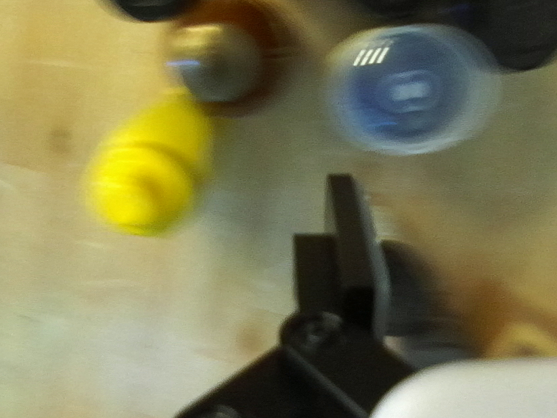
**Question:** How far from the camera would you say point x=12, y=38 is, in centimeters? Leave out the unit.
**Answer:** 42.5

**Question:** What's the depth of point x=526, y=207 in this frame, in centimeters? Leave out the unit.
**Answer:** 43.8

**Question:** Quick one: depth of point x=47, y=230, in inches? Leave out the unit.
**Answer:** 18.0

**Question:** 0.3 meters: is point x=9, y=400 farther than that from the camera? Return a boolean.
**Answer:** True

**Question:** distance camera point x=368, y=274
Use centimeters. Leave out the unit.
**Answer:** 12.7

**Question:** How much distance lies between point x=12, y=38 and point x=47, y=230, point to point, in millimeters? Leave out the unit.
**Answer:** 121

